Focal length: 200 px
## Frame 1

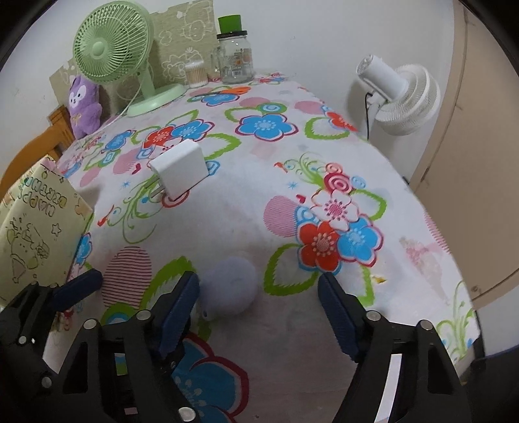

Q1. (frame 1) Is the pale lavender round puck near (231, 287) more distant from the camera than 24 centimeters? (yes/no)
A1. no

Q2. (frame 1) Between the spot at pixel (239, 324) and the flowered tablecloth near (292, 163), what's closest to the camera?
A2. spot at pixel (239, 324)

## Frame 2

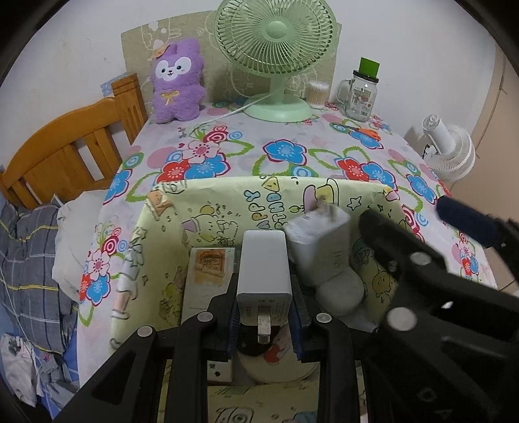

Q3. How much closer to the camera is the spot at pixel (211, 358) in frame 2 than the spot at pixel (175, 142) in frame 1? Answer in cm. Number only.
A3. 18.2

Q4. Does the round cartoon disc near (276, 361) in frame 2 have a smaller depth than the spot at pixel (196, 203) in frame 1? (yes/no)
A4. yes

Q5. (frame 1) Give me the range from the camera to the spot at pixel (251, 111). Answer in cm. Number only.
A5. 27.8

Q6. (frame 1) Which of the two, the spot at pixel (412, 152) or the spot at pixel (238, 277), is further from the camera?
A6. spot at pixel (412, 152)

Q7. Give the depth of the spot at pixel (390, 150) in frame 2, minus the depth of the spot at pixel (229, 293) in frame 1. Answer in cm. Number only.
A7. 25.6

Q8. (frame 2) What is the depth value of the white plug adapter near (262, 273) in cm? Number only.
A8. 9.8

